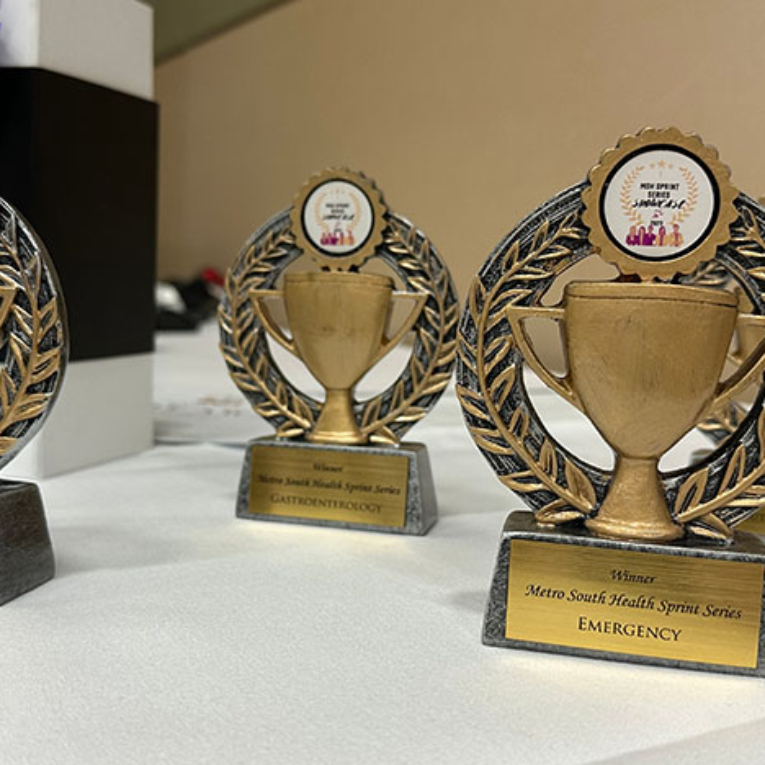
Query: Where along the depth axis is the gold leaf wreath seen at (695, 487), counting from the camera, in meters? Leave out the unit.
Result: 0.311
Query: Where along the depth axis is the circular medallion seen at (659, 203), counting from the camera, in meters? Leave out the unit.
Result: 0.302
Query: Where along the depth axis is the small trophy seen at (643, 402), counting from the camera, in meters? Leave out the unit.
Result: 0.302
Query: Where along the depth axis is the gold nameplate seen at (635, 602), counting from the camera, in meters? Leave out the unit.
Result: 0.299
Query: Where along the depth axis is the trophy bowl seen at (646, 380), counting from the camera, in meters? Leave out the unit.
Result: 0.300
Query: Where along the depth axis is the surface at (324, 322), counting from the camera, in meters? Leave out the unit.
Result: 0.411
